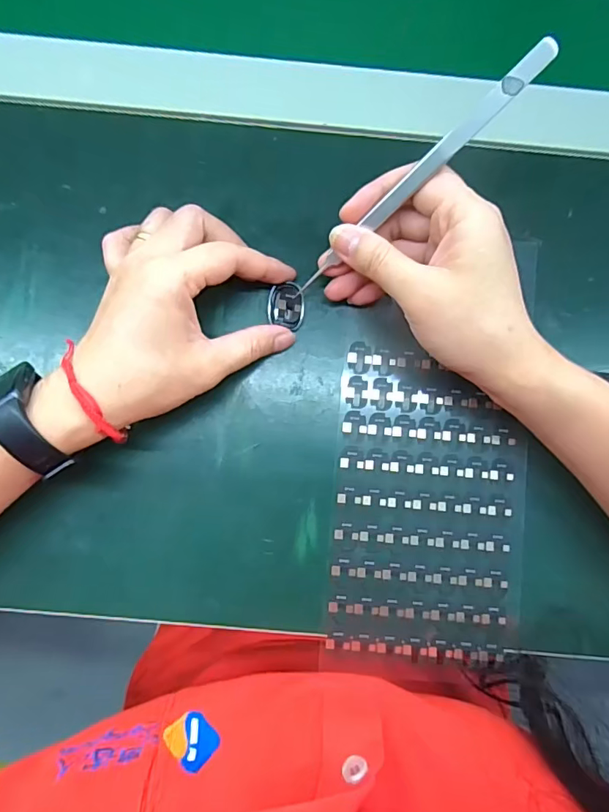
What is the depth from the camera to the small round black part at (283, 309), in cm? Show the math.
Edge pixels: (291, 282), (291, 331)
Physical span parallel to the image plane ≈ 2.9 cm
Span in pixels = 331 - 282 = 49 px
Focal length ≈ 500 px
Depth = focal length · physical span / span in pixels = 500 · 2.9 / 49 = 29.6 cm
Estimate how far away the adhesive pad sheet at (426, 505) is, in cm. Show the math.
Edge pixels: (412, 350), (393, 660)
Physical span parallel to the image plane ≈ 18.3 cm
Span in pixels = √((412 - 393)² + (660 - 350)²) = 311 px
Depth = focal length · physical span / span in pixels = 500 · 18.3 / 311 = 29.4 cm
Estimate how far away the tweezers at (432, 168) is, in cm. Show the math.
Edge pixels: (555, 40), (302, 293)
Physical span parallel to the image plane ≈ 17.8 cm
Span in pixels = √((555 - 302)² + (293 - 40)²) = 358 px
Depth = focal length · physical span / span in pixels = 500 · 17.8 / 358 = 24.9 cm
